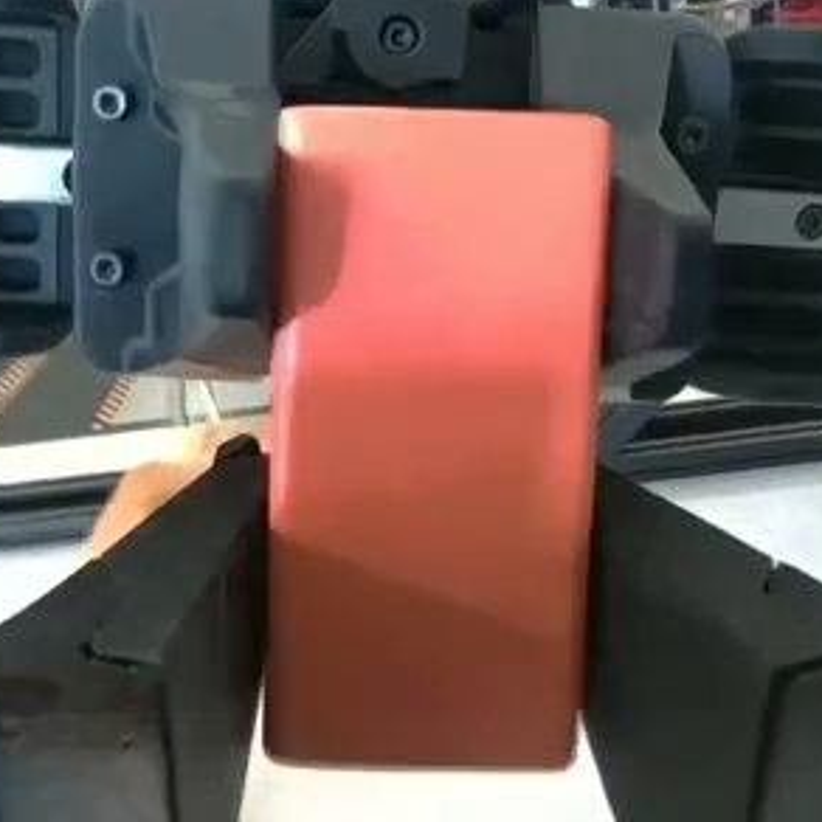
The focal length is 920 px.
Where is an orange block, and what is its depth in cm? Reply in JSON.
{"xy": [440, 201], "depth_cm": 8.6}
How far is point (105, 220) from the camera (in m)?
0.13
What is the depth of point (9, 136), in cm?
14.7
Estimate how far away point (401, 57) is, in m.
0.14
